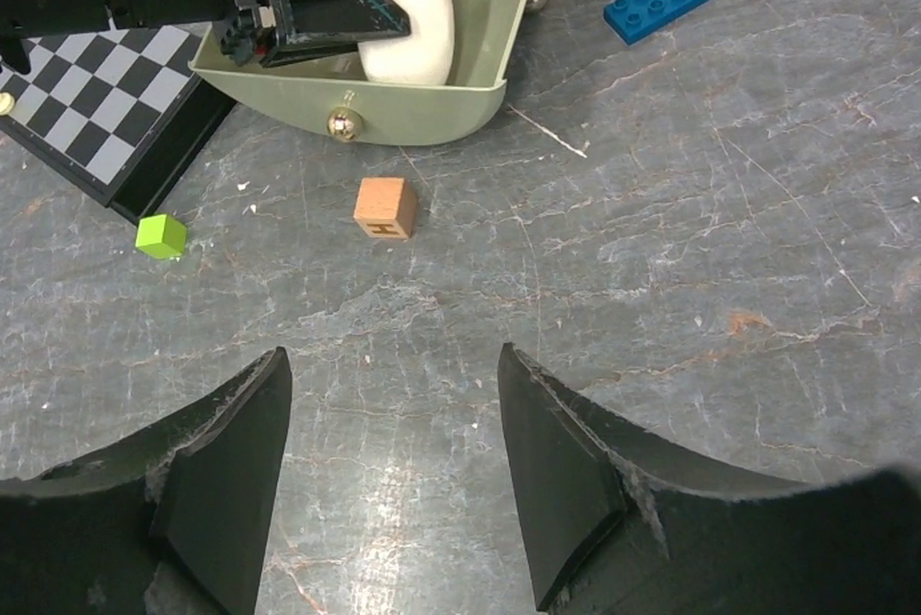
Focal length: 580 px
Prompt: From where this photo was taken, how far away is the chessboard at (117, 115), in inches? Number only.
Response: 18.5

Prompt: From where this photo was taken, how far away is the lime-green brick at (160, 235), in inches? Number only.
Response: 16.8

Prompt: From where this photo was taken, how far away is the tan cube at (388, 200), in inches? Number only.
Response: 14.3

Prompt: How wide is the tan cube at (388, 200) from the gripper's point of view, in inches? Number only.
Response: 1.5

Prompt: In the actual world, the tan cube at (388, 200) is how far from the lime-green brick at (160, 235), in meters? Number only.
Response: 0.183

